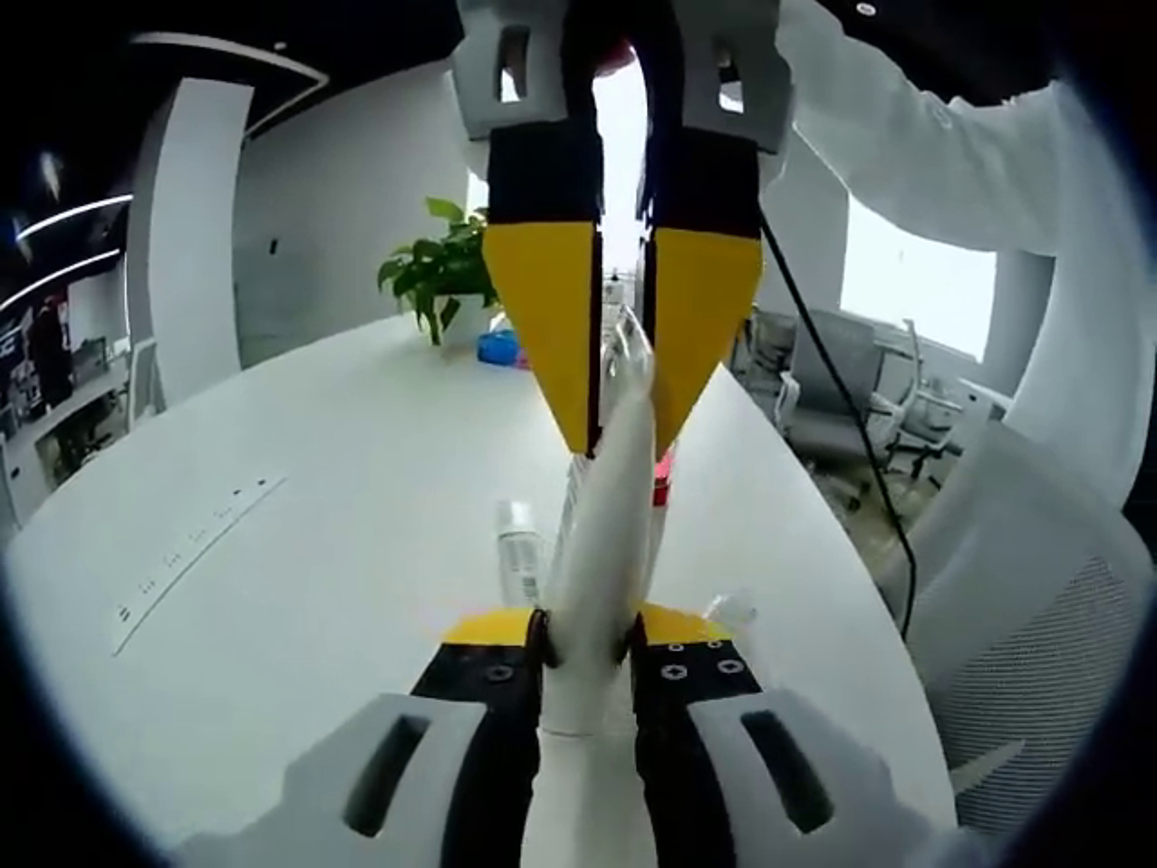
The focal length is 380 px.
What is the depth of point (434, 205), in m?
0.751
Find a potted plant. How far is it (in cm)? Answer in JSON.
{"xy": [440, 279], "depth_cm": 73.3}
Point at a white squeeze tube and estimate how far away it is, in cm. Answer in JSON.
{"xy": [597, 592], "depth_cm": 8.3}
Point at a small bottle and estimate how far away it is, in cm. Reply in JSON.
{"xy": [519, 547], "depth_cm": 24.0}
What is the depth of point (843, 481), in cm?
179.5
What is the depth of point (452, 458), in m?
0.390
